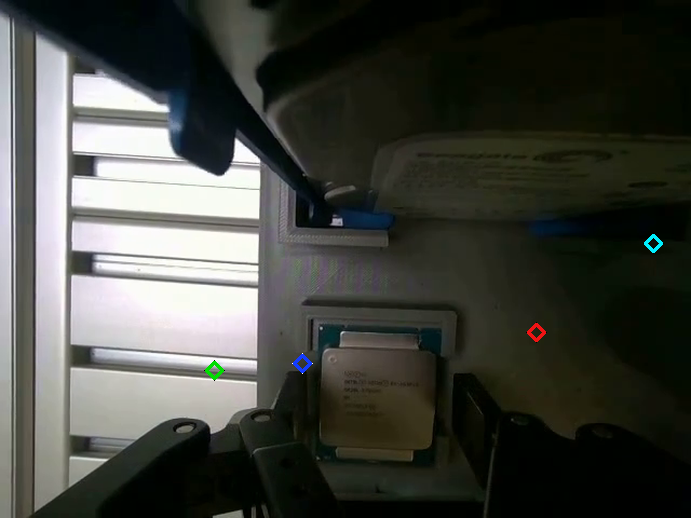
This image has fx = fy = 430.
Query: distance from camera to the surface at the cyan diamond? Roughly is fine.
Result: I'd say 159mm.
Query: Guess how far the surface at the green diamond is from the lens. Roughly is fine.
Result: Maybe 177mm.
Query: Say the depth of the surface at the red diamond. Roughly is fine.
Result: The camera is 164mm from the surface at the red diamond.
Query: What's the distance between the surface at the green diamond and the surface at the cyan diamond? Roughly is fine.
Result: It's about 181mm.
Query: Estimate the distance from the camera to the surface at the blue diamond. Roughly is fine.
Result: 168mm or so.
